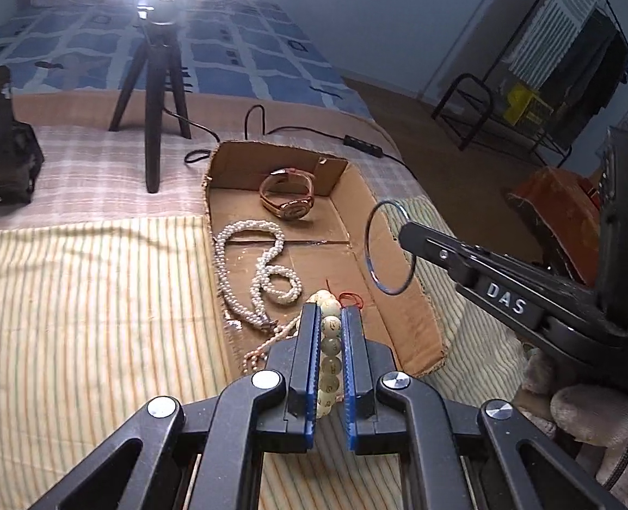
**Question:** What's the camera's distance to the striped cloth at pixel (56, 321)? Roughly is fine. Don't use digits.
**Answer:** two hundred nine millimetres

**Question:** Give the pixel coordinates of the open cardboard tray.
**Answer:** (332, 262)

